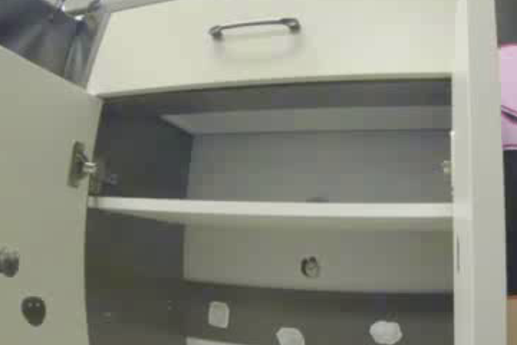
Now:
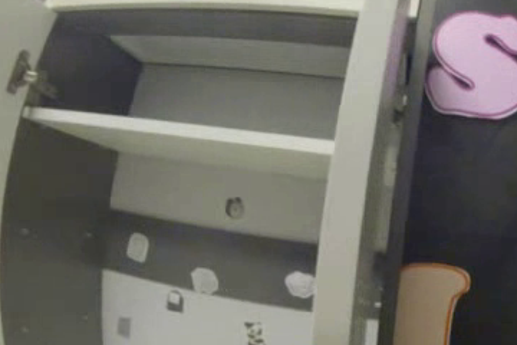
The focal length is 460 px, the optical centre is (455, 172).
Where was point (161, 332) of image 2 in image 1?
out of view
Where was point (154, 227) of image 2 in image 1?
[232, 294]
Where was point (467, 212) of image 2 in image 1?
out of view
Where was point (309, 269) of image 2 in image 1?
[394, 315]
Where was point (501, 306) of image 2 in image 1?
out of view
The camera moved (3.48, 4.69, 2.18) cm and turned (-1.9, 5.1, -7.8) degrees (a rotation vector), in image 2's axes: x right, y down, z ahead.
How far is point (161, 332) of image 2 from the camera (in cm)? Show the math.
In image 1: out of view, so can't triangulate
Depth ≈ 62.0 cm
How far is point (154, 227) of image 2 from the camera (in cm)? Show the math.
In image 1: (232, 294)
Lens distortion: too large to triangulate
Depth ≈ 64.0 cm
